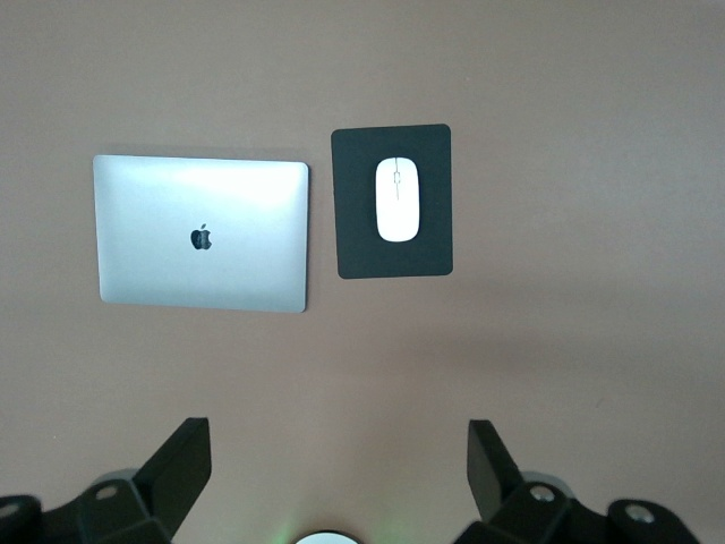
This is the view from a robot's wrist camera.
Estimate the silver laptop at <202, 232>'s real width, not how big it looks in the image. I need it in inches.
Looks like 8.3in.
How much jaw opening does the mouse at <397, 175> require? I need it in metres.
Roughly 0.059m.
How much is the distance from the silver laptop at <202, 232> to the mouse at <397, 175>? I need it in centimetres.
Around 28.7cm.
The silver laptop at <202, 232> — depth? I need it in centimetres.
62.4cm or so.
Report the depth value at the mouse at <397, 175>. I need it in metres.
Approximately 0.592m.
